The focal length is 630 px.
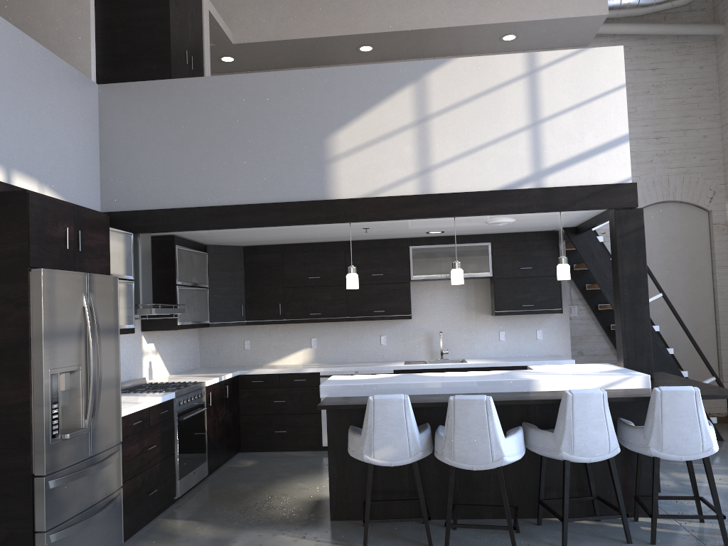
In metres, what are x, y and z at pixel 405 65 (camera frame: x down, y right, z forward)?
(-1.78, 0.34, 5.15)

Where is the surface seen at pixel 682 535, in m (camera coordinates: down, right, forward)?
(1.57, 1.98, 3.92)

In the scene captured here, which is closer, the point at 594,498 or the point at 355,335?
the point at 594,498

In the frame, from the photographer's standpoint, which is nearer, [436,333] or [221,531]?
[221,531]

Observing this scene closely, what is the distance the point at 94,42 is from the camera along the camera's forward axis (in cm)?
544

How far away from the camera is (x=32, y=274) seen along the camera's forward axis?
11.0 ft

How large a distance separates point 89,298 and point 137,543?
5.52 ft

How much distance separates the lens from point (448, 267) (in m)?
7.02

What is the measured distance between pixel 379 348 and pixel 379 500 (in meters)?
3.15

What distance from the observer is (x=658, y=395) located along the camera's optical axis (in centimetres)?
381

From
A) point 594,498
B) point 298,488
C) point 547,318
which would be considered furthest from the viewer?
point 547,318

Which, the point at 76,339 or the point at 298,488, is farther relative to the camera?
the point at 298,488

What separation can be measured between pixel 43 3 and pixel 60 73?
3.65ft

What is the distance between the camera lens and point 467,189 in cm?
506

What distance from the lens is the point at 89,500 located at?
12.1 ft

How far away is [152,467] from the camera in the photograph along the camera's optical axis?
15.1 ft

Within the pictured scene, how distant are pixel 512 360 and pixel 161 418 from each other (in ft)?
12.1

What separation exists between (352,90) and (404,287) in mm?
2551

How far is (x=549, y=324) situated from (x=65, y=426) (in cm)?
528

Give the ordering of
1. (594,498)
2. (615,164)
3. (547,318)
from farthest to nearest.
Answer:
(547,318), (615,164), (594,498)

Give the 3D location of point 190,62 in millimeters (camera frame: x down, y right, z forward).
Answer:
(-2050, -1609, 5861)

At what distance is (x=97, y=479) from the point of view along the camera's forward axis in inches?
149

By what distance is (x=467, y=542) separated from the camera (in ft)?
13.0
